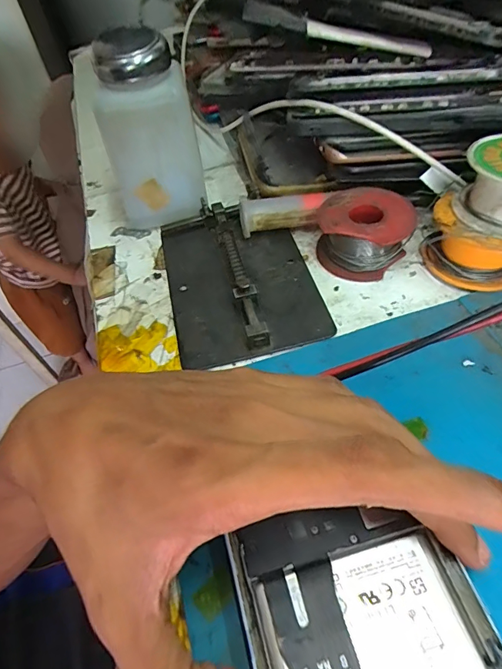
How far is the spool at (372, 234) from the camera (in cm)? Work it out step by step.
Endpoints: (316, 223), (417, 223)
Real span: about 5.7 cm
Apparent span = 417 - 316 = 101 px
Focal length: about 430 px
Depth = focal length * real span / apparent span = 430 * 5.7 / 101 = 24.3 cm
